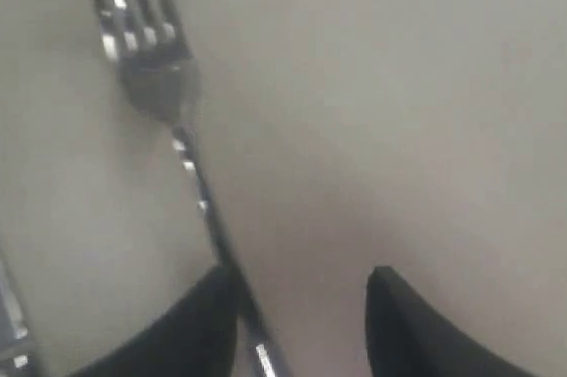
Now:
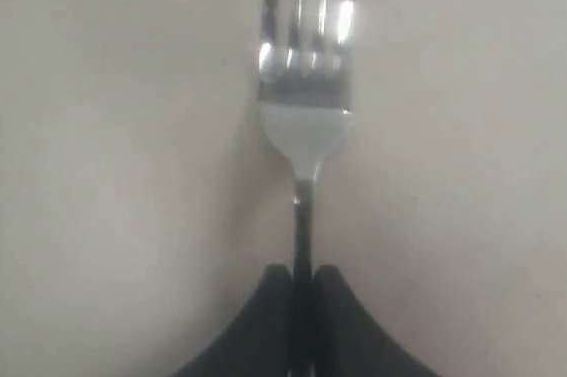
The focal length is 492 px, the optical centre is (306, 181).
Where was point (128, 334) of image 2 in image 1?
[129, 247]
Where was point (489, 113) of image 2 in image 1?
[364, 48]
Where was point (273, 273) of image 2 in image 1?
on the gripper
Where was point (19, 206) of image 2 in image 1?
[29, 169]
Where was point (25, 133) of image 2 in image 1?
[23, 117]
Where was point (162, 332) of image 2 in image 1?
[153, 242]
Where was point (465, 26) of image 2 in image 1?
out of view
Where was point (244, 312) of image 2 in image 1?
on the gripper
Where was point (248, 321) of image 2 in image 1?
on the gripper
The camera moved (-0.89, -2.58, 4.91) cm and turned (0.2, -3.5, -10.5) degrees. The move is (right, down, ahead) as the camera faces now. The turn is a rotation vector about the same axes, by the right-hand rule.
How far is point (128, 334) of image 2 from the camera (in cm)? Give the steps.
Same point in image 1: (129, 247)
Lens distortion: small
Corrected for the turn = (129, 247) rotated by (-0.2, 3.5, 10.5) degrees = (153, 217)
Disparity in y = 217 − 334 = -117 px
Pixels from centre = 217 − 181 = 36 px
Depth = (focal length × move down − pixels from centre × move ahead) / disparity = (492 × (-2.58) − 36 × 4.91) / (-117) = (-1269.36 − 176.76) / (-117) = -1446.12 / (-117) = 12.4 cm
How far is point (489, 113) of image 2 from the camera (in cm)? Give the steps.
Same point in image 1: (364, 48)
Lens distortion: small
Corrected for the turn = (364, 48) rotated by (-0.2, 3.5, 10.5) degrees = (418, 64)
Disparity in x = 418 − 489 = -71 px
Pixels from centre = 418 − 306 = 112 px
Depth = (focal length × move right − pixels from centre × move ahead) / disparity = (492 × (-0.89) − 112 × 4.91) / (-71) = (-437.88 − 549.92) / (-71) = -987.8 / (-71) = 13.9 cm
